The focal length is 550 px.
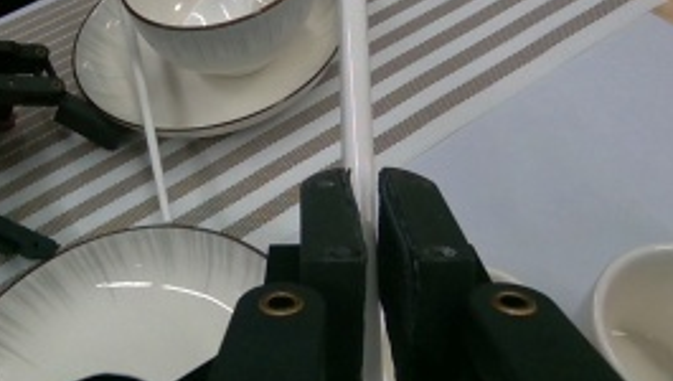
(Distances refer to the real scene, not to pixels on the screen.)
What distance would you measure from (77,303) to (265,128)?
5.70 inches

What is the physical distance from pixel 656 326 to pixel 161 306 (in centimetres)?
21.7

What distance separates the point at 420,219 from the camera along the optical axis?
86 millimetres

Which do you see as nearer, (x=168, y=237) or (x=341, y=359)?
(x=341, y=359)

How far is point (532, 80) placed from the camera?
0.339 metres

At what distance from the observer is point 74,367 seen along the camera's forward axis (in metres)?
0.253

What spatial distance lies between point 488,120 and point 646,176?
0.087 metres

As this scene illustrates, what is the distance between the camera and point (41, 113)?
1.200ft

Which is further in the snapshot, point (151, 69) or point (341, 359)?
point (151, 69)

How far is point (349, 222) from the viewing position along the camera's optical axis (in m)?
0.087

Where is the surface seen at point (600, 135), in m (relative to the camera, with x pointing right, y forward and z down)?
(0.147, 0.311, -0.031)

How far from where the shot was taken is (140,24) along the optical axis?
0.294 m

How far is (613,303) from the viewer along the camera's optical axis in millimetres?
211

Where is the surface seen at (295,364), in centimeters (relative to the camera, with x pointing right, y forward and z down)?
(-0.4, 6.1, 1.9)

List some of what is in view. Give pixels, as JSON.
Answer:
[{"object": "white chopstick", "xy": [354, 69]}]

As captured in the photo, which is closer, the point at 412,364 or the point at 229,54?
the point at 412,364

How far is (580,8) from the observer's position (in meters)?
0.369

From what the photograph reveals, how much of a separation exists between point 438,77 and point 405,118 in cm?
3.9
